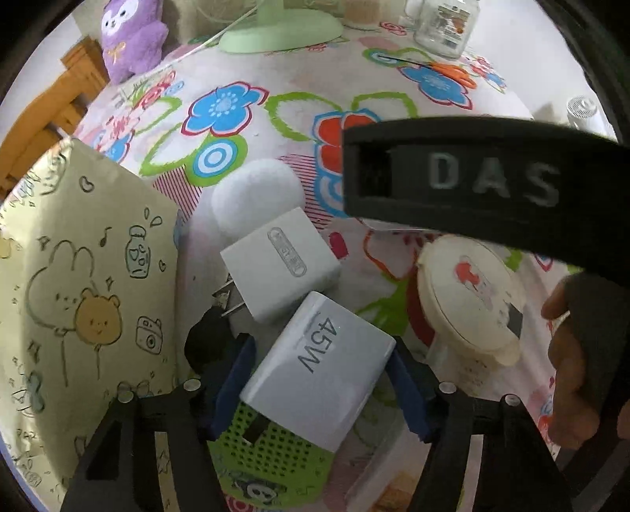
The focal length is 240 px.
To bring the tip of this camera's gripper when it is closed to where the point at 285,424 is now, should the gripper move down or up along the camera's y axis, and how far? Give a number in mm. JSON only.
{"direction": "down", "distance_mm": 21}

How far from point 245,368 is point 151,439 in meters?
0.051

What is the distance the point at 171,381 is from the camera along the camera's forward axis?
106 mm

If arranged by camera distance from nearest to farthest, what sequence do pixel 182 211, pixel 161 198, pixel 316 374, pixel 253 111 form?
pixel 316 374
pixel 161 198
pixel 182 211
pixel 253 111

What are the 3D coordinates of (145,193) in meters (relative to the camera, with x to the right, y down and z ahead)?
(-0.088, -0.041, 0.095)

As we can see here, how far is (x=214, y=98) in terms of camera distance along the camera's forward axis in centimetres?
16.7

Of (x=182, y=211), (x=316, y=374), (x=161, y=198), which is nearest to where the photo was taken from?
(x=316, y=374)

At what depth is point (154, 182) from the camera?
0.480 feet

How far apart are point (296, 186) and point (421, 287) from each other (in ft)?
0.300

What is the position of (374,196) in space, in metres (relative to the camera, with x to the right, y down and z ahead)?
(0.011, -0.015, 0.045)

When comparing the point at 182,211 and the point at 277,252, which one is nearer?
the point at 277,252

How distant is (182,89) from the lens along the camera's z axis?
17.6 centimetres

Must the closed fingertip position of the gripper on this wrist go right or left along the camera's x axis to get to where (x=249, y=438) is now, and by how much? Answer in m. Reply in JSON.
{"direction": "left", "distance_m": 0.035}

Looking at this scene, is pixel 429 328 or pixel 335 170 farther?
pixel 335 170

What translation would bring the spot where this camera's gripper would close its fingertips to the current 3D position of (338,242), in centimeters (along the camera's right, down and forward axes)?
(1.2, -5.3, 0.4)

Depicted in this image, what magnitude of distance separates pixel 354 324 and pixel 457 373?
6.2cm

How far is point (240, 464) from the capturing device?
0.325ft

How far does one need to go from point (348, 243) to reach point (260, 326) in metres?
0.067

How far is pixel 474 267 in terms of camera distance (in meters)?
0.116

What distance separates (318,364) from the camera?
9.0 centimetres

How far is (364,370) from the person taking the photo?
9.1 cm

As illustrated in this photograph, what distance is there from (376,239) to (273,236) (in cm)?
5.9

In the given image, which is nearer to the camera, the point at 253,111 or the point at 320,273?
the point at 320,273

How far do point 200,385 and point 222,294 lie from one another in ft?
0.215

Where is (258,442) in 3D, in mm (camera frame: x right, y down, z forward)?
(-31, 88, 102)

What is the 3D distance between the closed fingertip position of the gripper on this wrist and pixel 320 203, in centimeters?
7.8

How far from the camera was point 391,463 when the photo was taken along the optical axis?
0.089 m
